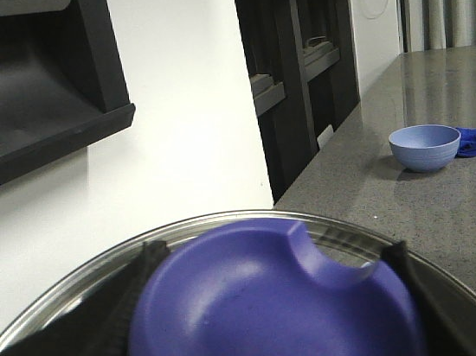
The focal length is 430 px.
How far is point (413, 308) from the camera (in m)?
0.09
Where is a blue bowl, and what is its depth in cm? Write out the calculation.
Location: (247, 301)
Opposite edges: (140, 297), (410, 297)
Size in the image = 410 − 140 = 270 px
Physical size ≈ 5.5 cm
Depth = focal length × physical size / size in the image = 430 × 5.5 / 270 = 8.8 cm
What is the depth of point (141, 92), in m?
0.54
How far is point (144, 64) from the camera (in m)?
0.54
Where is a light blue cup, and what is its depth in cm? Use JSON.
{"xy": [435, 149], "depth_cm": 86.9}
